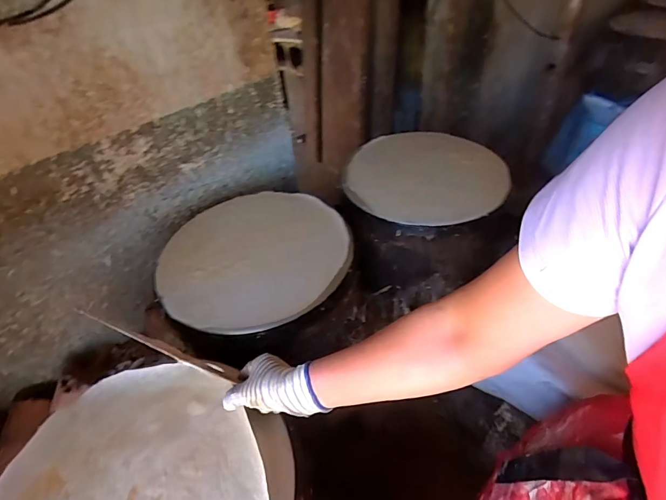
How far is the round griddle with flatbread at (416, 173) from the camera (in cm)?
91.1
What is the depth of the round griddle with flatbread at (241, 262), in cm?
76.8
